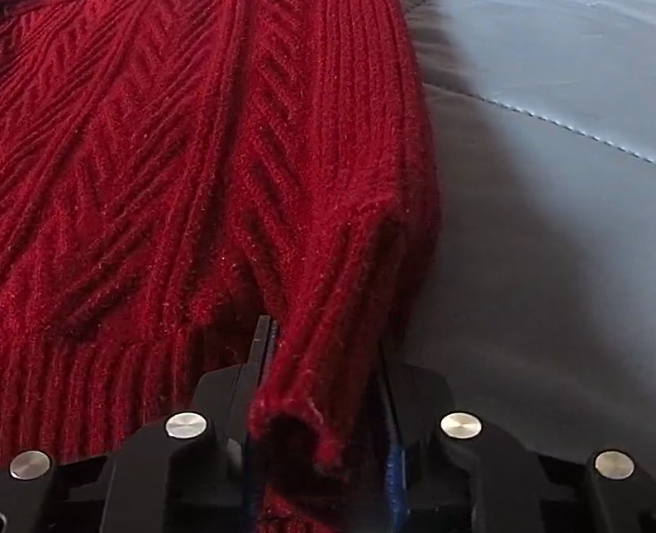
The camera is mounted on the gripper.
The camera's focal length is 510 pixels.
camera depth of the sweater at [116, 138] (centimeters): 19.9
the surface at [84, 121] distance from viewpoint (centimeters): 21.5
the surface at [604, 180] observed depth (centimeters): 15.0
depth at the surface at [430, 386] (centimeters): 9.1
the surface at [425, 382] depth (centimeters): 9.2
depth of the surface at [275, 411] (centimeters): 8.3
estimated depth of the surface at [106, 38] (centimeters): 27.6
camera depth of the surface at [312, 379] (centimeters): 8.9
